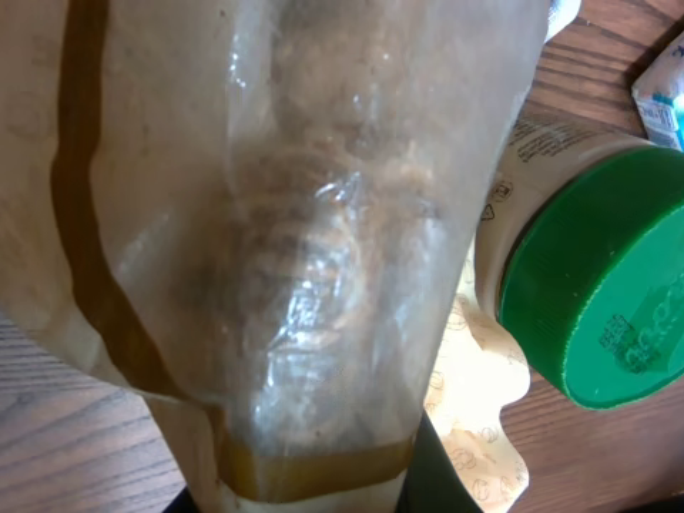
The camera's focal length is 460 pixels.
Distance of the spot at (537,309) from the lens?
11 centimeters

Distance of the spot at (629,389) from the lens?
13 centimeters

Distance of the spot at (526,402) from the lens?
28 centimeters

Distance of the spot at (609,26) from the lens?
17 centimeters

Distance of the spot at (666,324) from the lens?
12 centimeters

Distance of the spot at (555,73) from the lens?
17 centimeters

